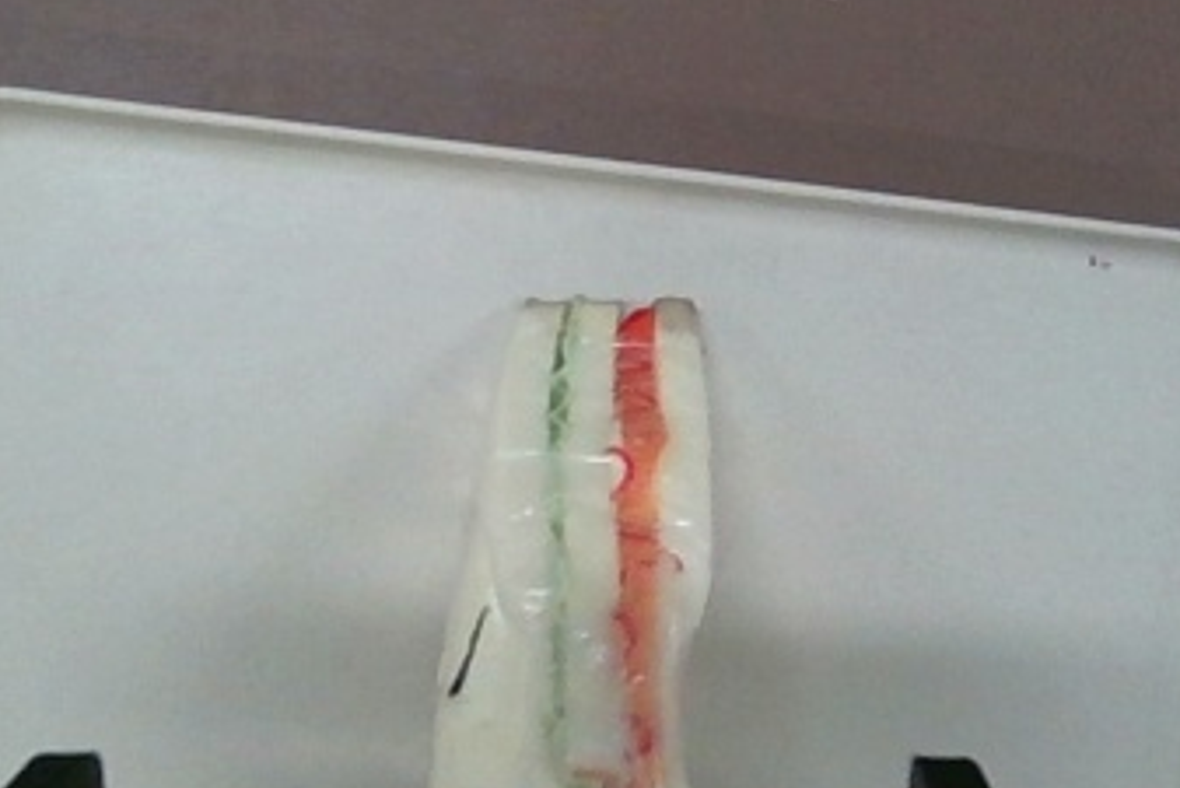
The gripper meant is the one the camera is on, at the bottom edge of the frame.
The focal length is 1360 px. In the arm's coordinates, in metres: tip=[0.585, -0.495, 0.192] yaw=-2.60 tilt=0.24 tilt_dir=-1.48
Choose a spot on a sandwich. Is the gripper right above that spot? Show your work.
Sandwich: pixel (582, 579)
Where the gripper would land: (496, 611)
Error right in the picture ≈ 0.019 m
Error up in the picture ≈ 0.008 m
Picture right, in the arm's axes = (cos(yaw), sin(yaw)) = (cos(-2.60), sin(-2.60)) = (-0.857, -0.516)
Picture up, in the arm's axes = (-sin(yaw), cos(yaw)) = (0.516, -0.857)
Move = error right · picture right + error up · picture up = 0.019 · (-0.857, -0.516) + 0.008 · (0.516, -0.857) = (-0.012, -0.017) m
New position = tip + move = (0.585, -0.495) + (-0.012, -0.017) = (0.573, -0.512) m
Distance to move = √((-0.012)² + (-0.017)²) = 0.021 m
Lined up (within 0.02 m)? 0.021 ≥ 0.02, so no
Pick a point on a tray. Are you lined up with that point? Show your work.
Tray: pixel (124, 394)
Where the gripper would land: (496, 611)
Error right in the picture ≈ -0.093 m
Error up in the picture ≈ 0.049 m
Picture right, in the arm's axes = (cos(yaw), sin(yaw)) = (cos(-2.60), sin(-2.60)) = (-0.857, -0.516)
Picture up, in the arm's axes = (-sin(yaw), cos(yaw)) = (0.516, -0.857)
Move = error right · picture right + error up · picture up = -0.093 · (-0.857, -0.516) + 0.049 · (0.516, -0.857) = (0.105, 0.006) m
New position = tip + move = (0.585, -0.495) + (0.105, 0.006) = (0.690, -0.489) m
Distance to move = √(0.105² + 0.006²) = 0.105 m
Lined up (within 0.02 m)? 0.105 ≥ 0.02, so no
